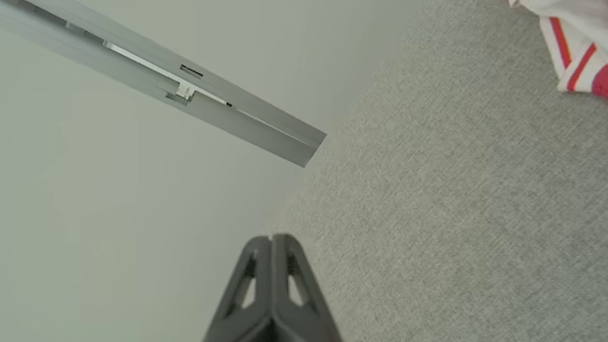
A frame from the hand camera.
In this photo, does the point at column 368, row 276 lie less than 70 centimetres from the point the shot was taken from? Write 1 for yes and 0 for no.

1

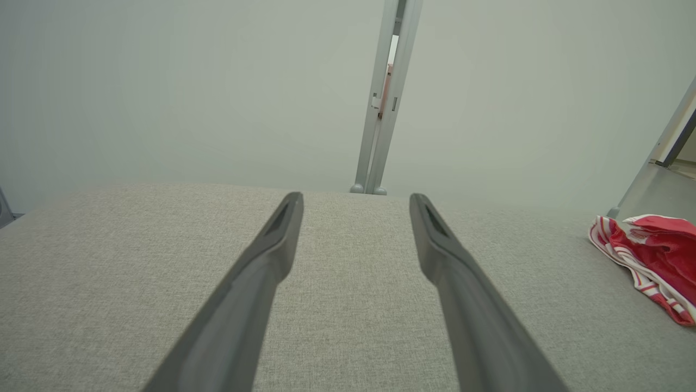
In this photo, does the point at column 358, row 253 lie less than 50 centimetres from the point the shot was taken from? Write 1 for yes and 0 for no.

1

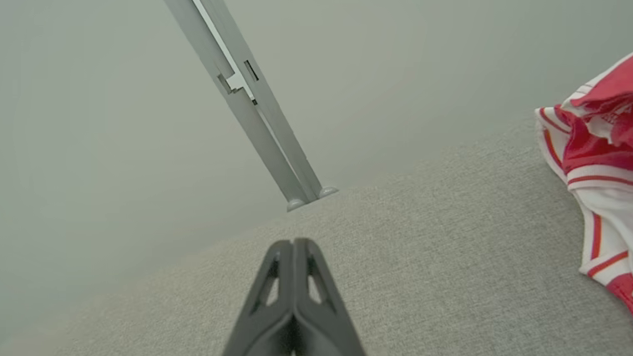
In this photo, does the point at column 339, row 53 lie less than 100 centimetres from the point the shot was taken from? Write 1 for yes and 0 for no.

1

